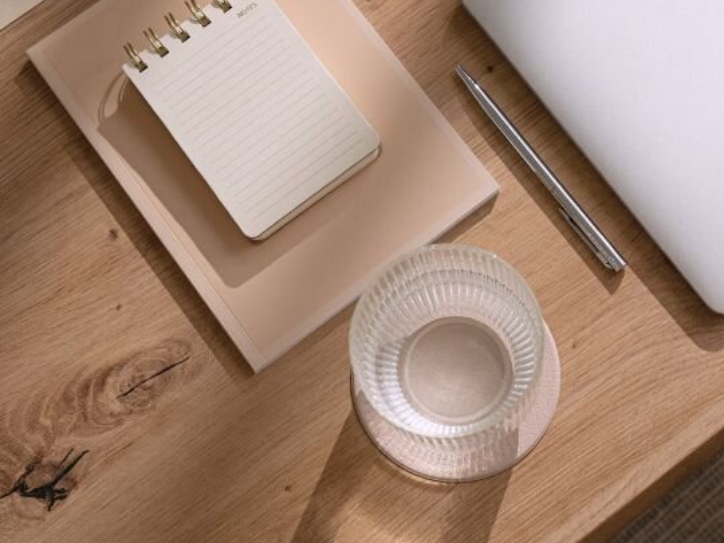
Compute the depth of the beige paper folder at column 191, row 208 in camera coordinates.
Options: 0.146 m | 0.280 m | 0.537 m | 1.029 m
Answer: 1.029 m
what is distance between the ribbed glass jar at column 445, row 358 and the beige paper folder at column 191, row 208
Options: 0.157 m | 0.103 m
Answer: 0.157 m
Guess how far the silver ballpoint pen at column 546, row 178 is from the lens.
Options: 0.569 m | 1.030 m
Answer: 1.030 m
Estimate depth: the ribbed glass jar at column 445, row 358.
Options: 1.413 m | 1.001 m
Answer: 1.001 m
